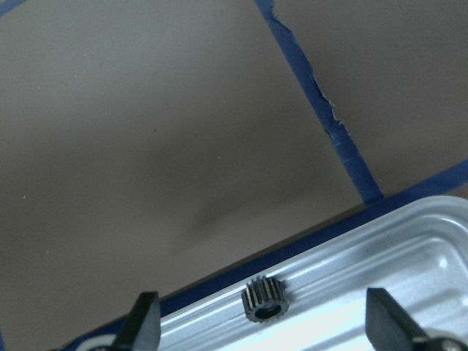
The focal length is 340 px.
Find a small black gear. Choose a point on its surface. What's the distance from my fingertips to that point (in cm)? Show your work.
Where the fingertips would meet: at (260, 298), depth ≈ 16.0 cm
Small black gear: at (264, 296), depth ≈ 15.9 cm
Ahead = object depth − fingertip depth = 15.9 − 16.0 = -0.1 cm
Right of the fingertips ≈ 0.2 cm
Down from the fingertips ≈ -0.1 cm
Total distance = √(ahead² + right² + down²) = √((-0.1)² + 0.2² + (-0.1)²) = 0.2 cm
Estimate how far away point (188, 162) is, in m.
0.20
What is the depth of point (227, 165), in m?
0.19
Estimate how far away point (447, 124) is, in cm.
17.0
